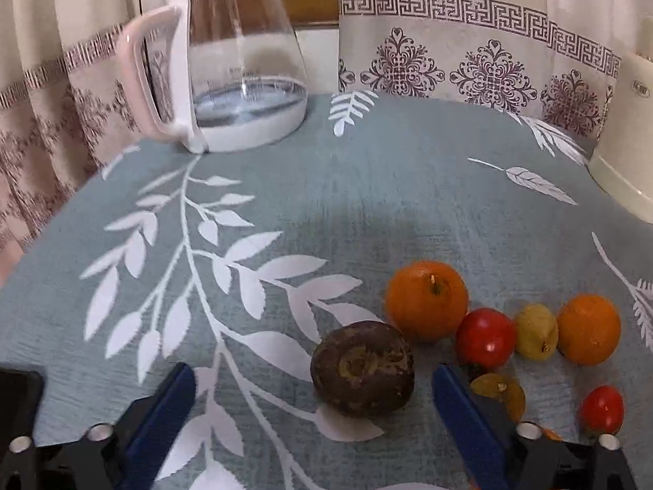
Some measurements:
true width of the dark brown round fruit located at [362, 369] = 0.041 m
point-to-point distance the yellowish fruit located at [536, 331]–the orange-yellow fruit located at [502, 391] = 0.041 m
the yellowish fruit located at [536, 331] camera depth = 0.124 m
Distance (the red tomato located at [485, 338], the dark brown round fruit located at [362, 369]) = 0.057 m
